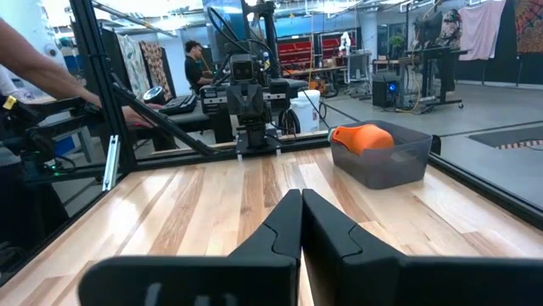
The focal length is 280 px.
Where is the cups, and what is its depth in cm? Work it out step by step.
Pixel: (361, 135)
Edges: (333, 141), (392, 137)
Size in pixels = sqrt((392 - 333)^2 + (141 - 137)^2) = 59 px
Actual size: about 12.0 cm
Distance from the camera = focal length * actual size / size in pixels = 280 * 12.0 / 59 = 56.9 cm
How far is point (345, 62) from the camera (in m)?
5.048
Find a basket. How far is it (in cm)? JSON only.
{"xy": [379, 160], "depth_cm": 50.1}
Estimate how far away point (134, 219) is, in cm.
51.3
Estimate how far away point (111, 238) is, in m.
0.461
